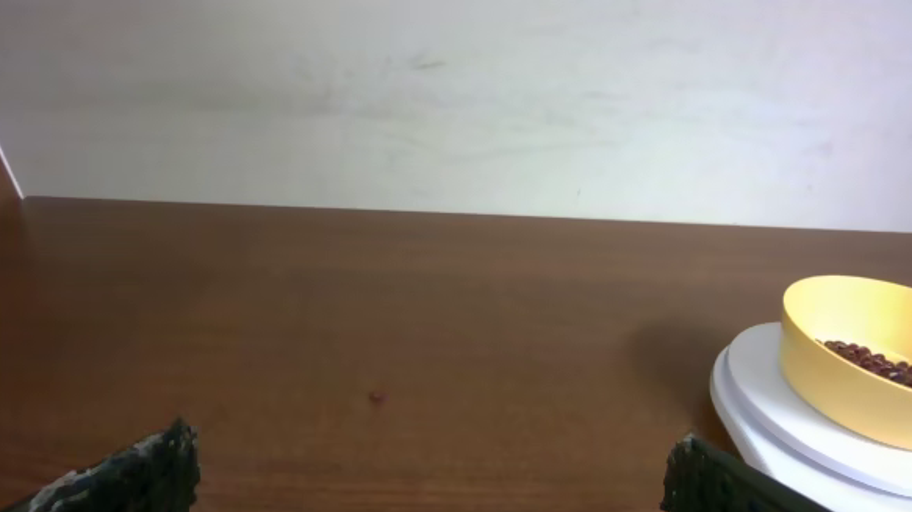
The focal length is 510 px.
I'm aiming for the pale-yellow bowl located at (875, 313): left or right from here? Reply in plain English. That's right.
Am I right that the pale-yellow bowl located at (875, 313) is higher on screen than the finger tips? Yes.
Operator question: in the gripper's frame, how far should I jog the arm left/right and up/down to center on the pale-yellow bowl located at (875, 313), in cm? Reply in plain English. Go 28.3 centimeters right and 9.0 centimeters down.
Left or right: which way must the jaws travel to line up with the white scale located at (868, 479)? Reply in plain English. Right!
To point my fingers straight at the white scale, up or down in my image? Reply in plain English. Down.
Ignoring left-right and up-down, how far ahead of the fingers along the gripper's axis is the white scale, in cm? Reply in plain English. 12.1 centimeters ahead.
